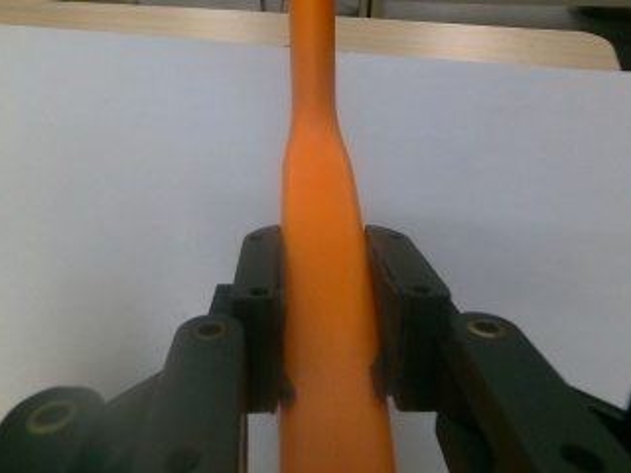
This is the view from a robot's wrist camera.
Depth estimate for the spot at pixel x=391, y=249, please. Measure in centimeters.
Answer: 9.7
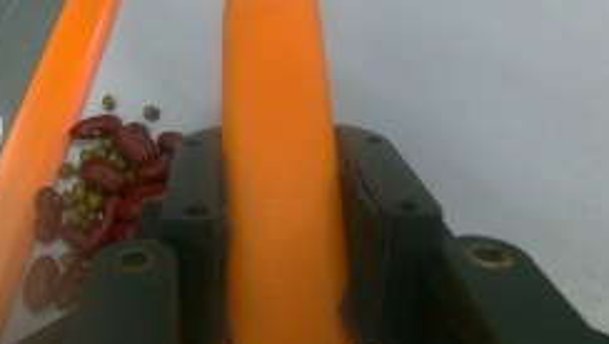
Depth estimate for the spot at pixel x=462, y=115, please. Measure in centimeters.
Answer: 19.2
